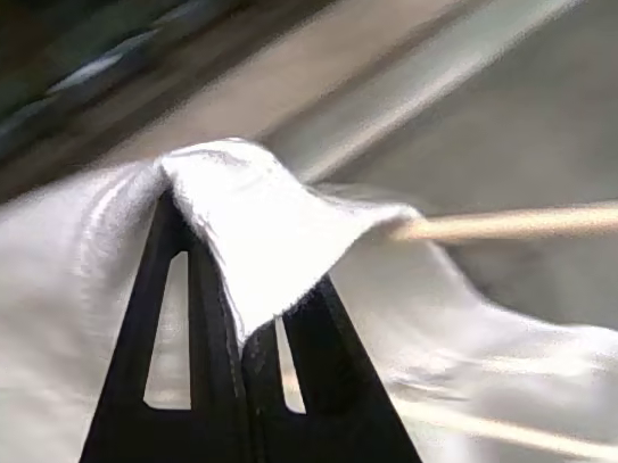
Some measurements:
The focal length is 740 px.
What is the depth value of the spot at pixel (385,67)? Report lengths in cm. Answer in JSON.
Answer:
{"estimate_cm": 90.0}
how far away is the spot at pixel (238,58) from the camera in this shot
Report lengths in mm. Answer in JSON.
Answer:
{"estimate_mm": 866}
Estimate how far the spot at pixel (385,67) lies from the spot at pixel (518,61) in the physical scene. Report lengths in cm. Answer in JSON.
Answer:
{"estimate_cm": 34.1}
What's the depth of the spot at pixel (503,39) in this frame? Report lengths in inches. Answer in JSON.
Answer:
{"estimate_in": 43.2}
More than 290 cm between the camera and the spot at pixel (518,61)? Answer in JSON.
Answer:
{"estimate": false}
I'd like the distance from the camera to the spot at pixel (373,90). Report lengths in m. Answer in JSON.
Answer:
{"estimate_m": 1.000}
